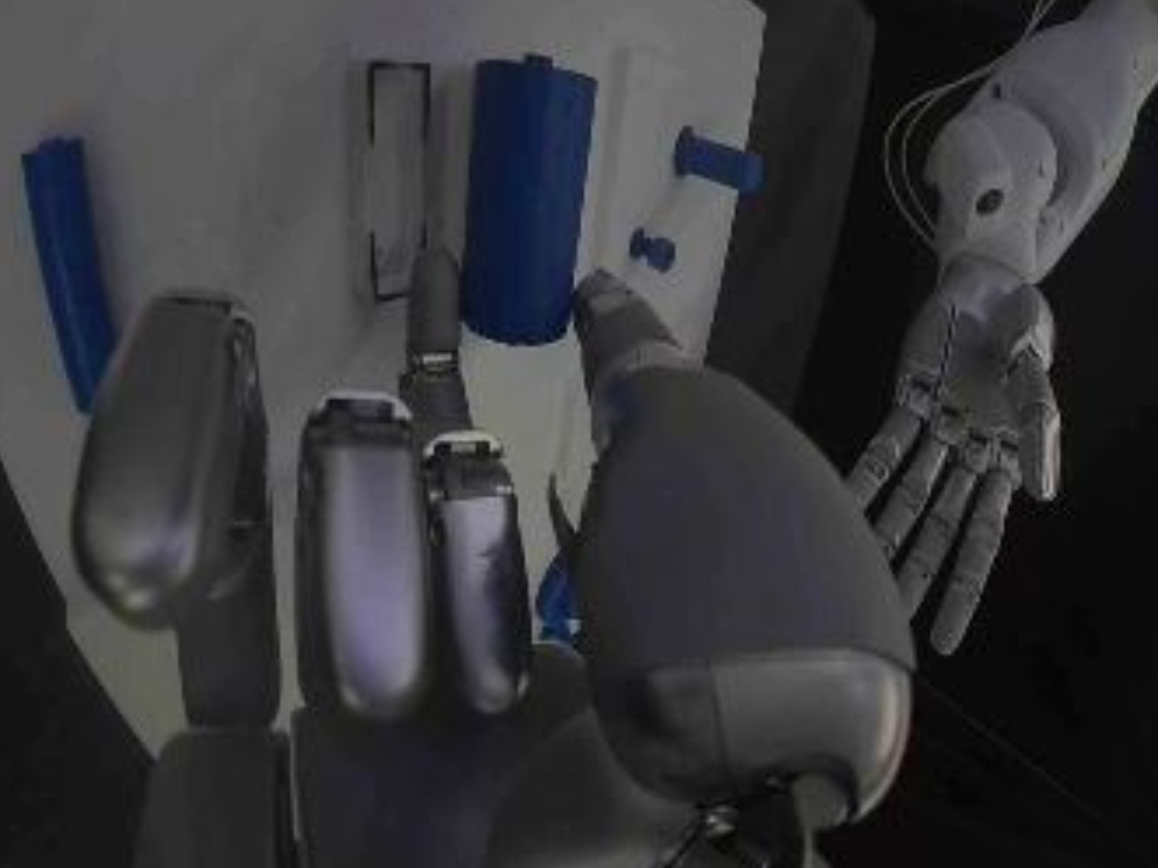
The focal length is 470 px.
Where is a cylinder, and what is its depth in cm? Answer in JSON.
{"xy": [530, 183], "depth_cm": 11.7}
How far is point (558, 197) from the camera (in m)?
0.120
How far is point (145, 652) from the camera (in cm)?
11.6
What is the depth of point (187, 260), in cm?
9.9
